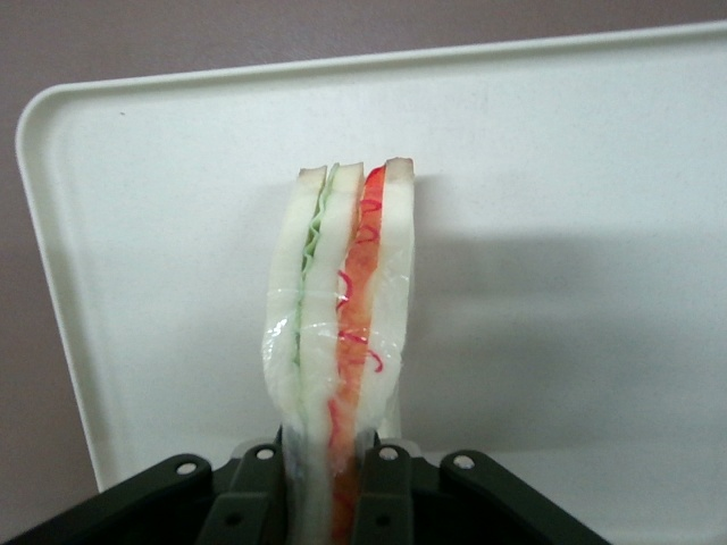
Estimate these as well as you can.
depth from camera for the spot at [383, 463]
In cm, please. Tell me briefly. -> The spot at [383, 463] is at a depth of 11.3cm.
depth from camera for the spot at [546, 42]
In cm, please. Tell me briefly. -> The spot at [546, 42] is at a depth of 18.7cm.
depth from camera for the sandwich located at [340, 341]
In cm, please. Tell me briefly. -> The sandwich located at [340, 341] is at a depth of 12.9cm.
